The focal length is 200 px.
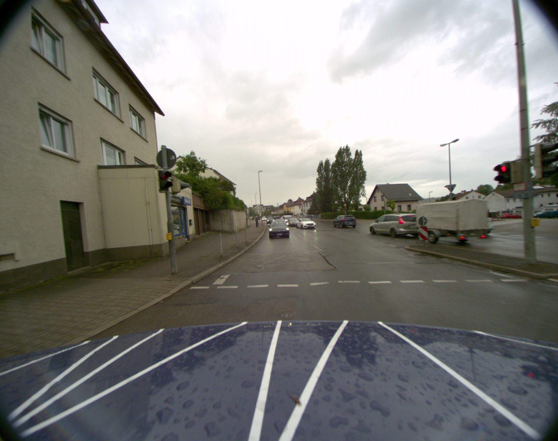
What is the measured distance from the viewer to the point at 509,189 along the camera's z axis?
5.24 m

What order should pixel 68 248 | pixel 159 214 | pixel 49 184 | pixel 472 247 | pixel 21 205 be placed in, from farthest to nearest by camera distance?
pixel 472 247 → pixel 159 214 → pixel 68 248 → pixel 49 184 → pixel 21 205

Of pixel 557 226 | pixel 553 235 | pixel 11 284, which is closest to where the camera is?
pixel 11 284

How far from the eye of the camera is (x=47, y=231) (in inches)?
223

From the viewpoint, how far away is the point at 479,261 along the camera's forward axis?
6.09 metres

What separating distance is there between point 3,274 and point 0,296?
0.48 metres

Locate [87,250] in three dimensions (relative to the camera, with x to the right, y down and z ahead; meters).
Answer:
(-6.94, 1.00, 7.05)

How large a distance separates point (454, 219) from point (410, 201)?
156ft

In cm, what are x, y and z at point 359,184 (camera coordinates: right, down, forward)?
(1696, -819, 4196)

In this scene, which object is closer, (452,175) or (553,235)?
(553,235)

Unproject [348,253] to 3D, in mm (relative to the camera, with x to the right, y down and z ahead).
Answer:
(3048, 1373, 8772)

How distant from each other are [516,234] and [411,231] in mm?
4115

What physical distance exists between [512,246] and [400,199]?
43935 millimetres

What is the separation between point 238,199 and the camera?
27.6m

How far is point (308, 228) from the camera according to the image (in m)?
25.9

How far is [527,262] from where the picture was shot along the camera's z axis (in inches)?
197

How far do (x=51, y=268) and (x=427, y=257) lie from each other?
1266 cm

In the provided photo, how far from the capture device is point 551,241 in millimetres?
9935

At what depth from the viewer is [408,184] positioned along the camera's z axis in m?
52.5

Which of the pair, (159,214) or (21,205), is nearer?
(21,205)

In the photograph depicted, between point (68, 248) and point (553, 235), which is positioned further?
point (553, 235)

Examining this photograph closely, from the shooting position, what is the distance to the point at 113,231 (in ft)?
25.9

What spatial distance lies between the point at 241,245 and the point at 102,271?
6.65m
